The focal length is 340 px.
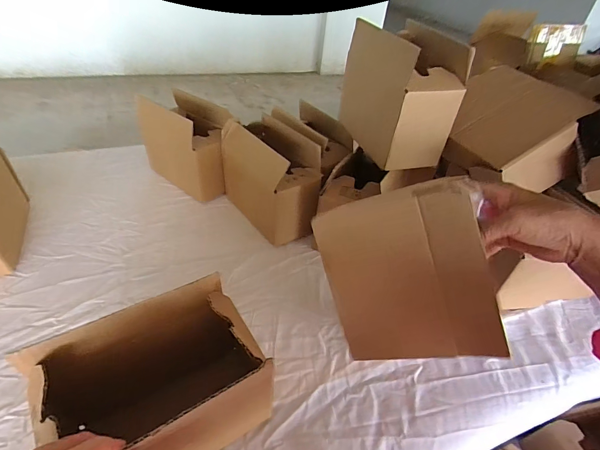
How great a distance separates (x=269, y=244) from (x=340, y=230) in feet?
0.73

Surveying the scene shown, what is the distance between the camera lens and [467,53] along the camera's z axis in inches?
16.73

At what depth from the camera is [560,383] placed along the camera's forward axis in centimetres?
46.8

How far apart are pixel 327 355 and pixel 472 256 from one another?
230 millimetres

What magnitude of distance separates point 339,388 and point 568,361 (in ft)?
1.10

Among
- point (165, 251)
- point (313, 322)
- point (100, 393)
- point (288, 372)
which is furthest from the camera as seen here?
point (165, 251)

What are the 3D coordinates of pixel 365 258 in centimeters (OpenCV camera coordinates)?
(7.2, 3.7, 37.6)

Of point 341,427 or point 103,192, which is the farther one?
point 103,192

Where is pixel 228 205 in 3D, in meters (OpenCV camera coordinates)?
(-0.136, -0.037, 0.652)

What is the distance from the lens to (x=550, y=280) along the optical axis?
570 mm

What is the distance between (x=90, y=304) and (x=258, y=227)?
0.28m

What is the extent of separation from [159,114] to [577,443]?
1.20m

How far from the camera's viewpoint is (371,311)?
38.3 cm

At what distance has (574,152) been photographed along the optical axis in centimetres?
45.3

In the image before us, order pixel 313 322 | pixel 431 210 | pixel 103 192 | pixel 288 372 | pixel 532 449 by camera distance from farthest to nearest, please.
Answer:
pixel 532 449 → pixel 103 192 → pixel 313 322 → pixel 288 372 → pixel 431 210

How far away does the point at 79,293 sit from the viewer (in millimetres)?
486

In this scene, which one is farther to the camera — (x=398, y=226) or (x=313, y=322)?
(x=313, y=322)

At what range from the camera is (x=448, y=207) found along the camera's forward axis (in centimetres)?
30.9

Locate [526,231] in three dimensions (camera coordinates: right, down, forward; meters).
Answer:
(0.195, 0.006, 0.293)

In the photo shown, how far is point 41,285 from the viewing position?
0.49 meters

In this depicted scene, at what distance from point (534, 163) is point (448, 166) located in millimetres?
117

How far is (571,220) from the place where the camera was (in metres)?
0.28

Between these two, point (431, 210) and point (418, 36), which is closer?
point (431, 210)
